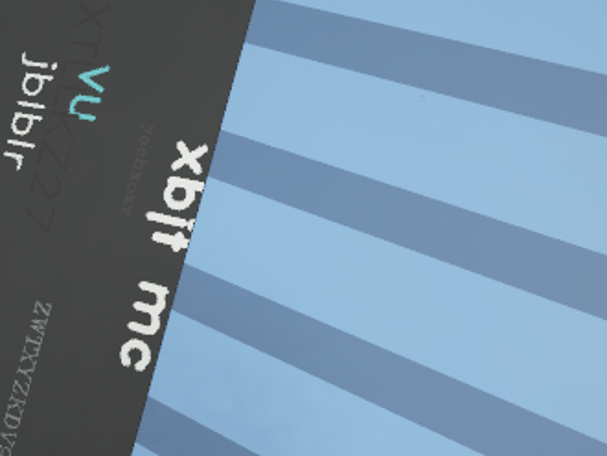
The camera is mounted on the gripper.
Question: Quick one: depth of the spot at pixel 92,210? No need to be exact.
Answer: about 21 cm

Question: For this image, determine the depth of the spot at pixel 17,315. No need to be exact.
Answer: about 21 cm

Question: Distance, the spot at pixel 400,390 to the spot at pixel 309,311? No need to be exact.
Answer: about 3 cm

Question: Work out how far the spot at pixel 309,311 is from the camera's viewpoint. No need to be exact.
Answer: about 19 cm

Question: Estimate the distance from the camera to the spot at pixel 298,92. No need to be exact.
Answer: about 20 cm

Question: Can you tell how far the spot at pixel 400,390 is from the camera? No need to be exact.
Answer: about 17 cm

Question: what depth is the spot at pixel 352,425 at
No need to be exact.
Answer: about 18 cm

Question: Now find how far the spot at pixel 352,425 is from the spot at pixel 17,315. No need to be exact.
Answer: about 11 cm

